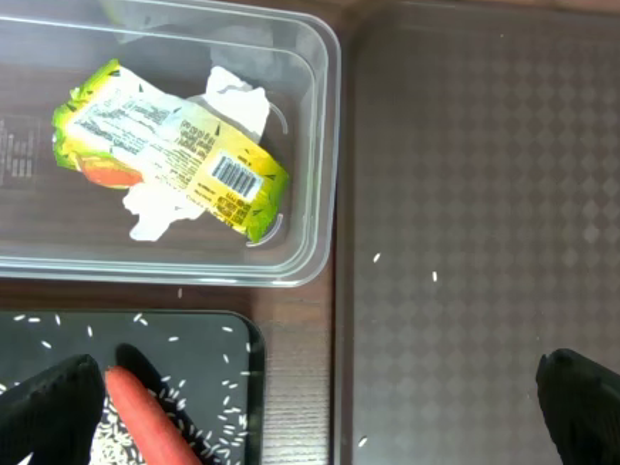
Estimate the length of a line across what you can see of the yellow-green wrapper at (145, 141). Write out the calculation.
Real size: about 13.4 cm
Edges: (67, 102), (277, 207)
Apparent size = sqrt((277 - 67)^2 + (207 - 102)^2) = 235 px
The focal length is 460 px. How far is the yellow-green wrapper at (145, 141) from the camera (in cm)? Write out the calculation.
Depth = focal length * real size / apparent size = 460 * 13.4 / 235 = 26.2 cm
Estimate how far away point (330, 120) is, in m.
0.225
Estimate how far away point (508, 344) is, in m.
0.331
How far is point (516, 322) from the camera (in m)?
0.333
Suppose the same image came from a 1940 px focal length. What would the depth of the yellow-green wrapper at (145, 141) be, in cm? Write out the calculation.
Depth = focal length * real size / apparent size = 1940 * 13.4 / 235 = 110.6 cm
